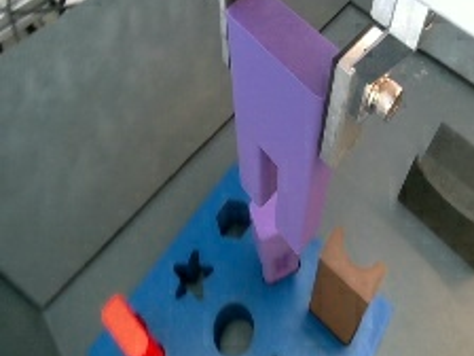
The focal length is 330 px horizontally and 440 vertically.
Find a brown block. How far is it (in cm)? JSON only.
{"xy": [343, 289], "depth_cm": 27.1}
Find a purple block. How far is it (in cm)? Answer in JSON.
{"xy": [280, 66], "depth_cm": 13.2}
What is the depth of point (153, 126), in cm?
46.8
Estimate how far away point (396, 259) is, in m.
0.43
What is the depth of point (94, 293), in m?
0.42
